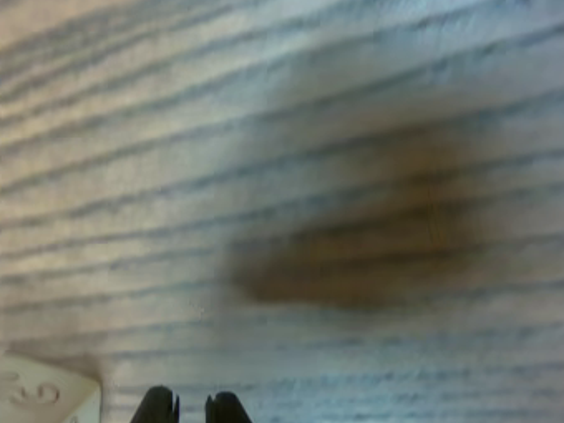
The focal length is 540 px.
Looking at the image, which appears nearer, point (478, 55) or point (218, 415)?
point (218, 415)

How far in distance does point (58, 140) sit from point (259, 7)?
0.06 metres

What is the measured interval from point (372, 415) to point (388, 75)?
0.234 feet

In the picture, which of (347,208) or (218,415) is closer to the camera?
(218,415)

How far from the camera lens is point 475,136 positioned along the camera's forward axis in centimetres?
10.7

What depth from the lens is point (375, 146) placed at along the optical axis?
110mm

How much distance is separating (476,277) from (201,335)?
6.0 cm

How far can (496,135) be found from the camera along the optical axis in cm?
10.6

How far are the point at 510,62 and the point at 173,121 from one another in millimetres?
66

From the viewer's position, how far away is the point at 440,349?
0.11 m

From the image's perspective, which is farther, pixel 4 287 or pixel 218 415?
pixel 4 287

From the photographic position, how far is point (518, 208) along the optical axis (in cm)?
10.8

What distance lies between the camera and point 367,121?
110 millimetres

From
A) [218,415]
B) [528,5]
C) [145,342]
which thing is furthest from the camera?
[145,342]

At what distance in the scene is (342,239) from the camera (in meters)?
0.11

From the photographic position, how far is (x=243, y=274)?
0.390 ft

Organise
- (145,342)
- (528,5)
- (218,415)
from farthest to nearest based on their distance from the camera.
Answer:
1. (145,342)
2. (528,5)
3. (218,415)

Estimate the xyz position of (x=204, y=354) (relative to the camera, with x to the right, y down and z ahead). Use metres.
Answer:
(-0.018, 0.033, 0.124)

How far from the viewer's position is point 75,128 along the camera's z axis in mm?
120

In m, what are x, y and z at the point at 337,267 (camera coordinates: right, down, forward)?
(0.011, 0.012, 0.115)

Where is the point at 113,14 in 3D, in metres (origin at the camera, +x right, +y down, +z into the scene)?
(-0.037, -0.043, 0.115)

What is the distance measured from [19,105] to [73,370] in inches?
2.65

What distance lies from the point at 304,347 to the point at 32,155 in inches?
3.07
